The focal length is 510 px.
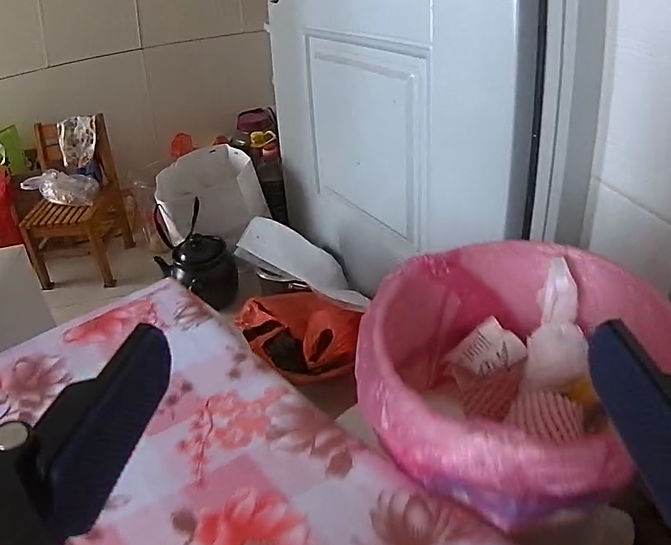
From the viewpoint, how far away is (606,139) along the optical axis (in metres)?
0.643

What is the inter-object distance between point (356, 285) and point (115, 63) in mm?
1338

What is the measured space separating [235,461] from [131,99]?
192.8 centimetres

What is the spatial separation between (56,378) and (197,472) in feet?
0.591

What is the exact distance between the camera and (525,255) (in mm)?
431

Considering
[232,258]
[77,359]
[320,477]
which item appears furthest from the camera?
[232,258]

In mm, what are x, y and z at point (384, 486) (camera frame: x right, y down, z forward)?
(30, 147, 323)

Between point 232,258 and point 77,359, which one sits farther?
point 232,258

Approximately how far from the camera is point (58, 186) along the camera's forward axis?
154.8 centimetres

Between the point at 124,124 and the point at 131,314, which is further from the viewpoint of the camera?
the point at 124,124

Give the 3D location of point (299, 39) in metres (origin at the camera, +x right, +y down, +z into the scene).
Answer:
(-0.105, -0.612, 1.248)

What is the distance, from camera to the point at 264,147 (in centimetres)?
169.6

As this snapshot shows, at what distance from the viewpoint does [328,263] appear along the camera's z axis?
1382 millimetres

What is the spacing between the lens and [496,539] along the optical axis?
0.278 meters

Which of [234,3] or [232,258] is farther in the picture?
[234,3]

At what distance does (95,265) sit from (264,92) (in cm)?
101.1

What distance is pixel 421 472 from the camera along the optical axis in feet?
1.040

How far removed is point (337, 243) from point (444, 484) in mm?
1189

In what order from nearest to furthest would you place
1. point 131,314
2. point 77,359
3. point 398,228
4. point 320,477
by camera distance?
point 320,477 → point 77,359 → point 131,314 → point 398,228

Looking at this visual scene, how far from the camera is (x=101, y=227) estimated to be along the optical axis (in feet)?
5.316

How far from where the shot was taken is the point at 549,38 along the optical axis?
2.109 feet

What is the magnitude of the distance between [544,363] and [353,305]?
0.827m

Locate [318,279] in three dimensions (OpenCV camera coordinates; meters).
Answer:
(-0.044, 0.018, 1.289)
